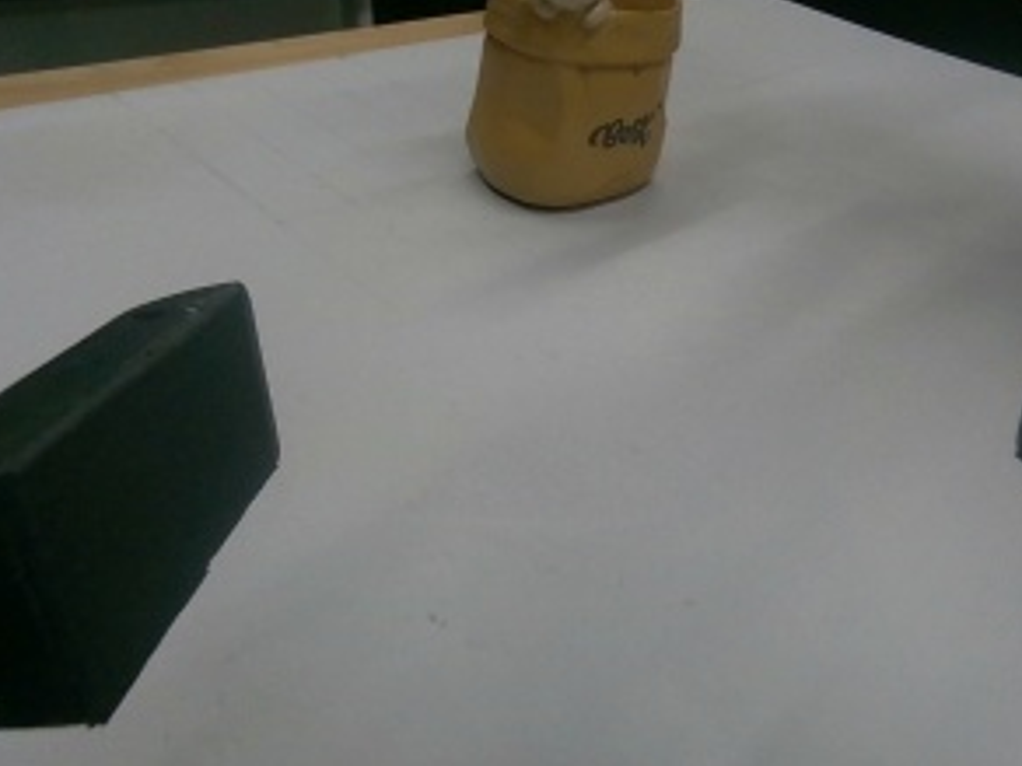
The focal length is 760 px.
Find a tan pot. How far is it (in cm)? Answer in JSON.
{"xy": [565, 134], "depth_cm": 29.0}
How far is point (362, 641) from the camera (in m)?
0.157
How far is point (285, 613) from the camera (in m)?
0.160
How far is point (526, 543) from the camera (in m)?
0.182
